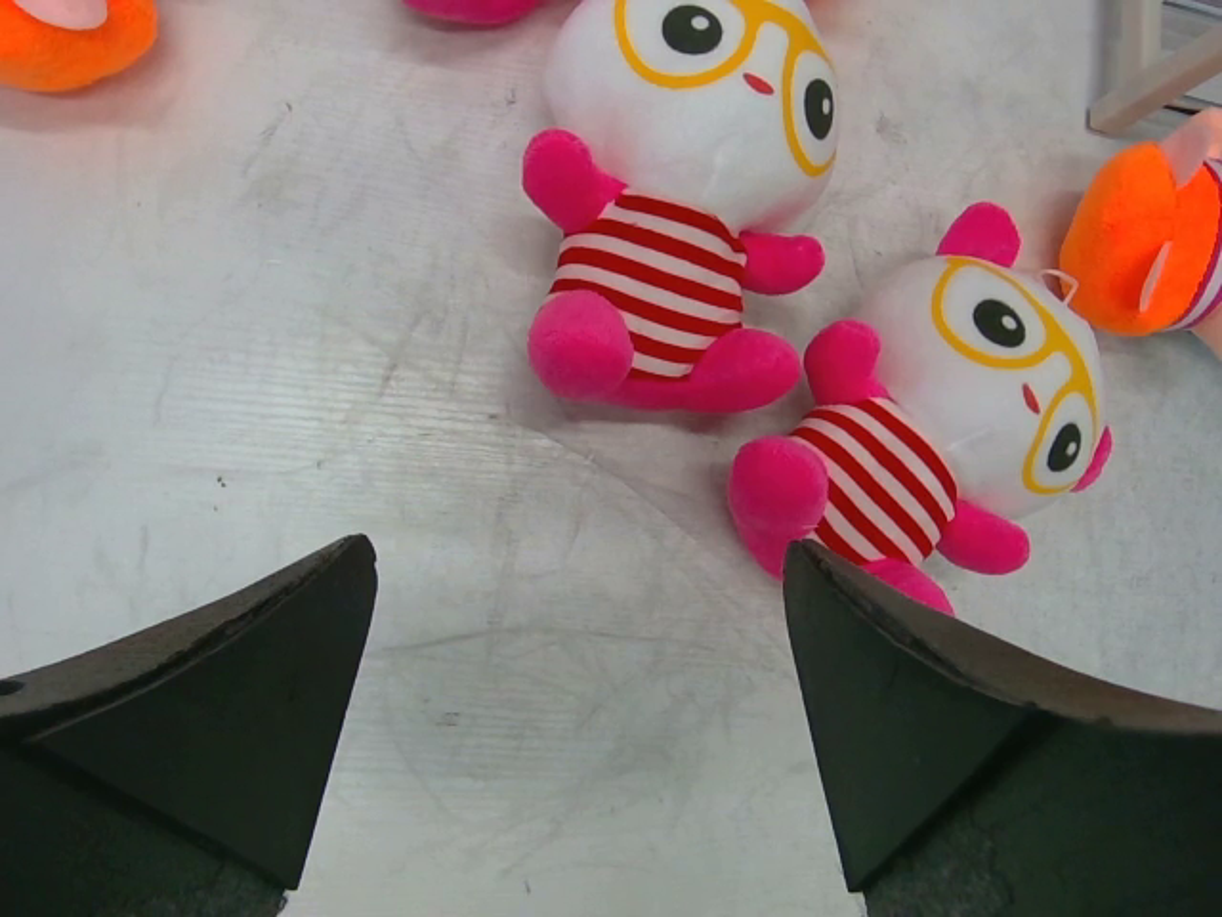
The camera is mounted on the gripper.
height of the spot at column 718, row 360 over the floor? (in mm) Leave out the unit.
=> 52
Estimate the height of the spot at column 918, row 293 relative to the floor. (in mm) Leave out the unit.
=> 62
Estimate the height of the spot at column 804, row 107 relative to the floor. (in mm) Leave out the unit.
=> 82
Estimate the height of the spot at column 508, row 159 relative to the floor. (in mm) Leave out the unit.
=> 0
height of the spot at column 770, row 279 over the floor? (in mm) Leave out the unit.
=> 45
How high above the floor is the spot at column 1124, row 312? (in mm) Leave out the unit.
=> 44
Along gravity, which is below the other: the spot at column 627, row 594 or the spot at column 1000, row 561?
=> spot at column 627, row 594
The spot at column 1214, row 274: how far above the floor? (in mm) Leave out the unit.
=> 66
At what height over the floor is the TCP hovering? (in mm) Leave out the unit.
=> 183
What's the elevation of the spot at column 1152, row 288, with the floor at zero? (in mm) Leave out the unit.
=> 59
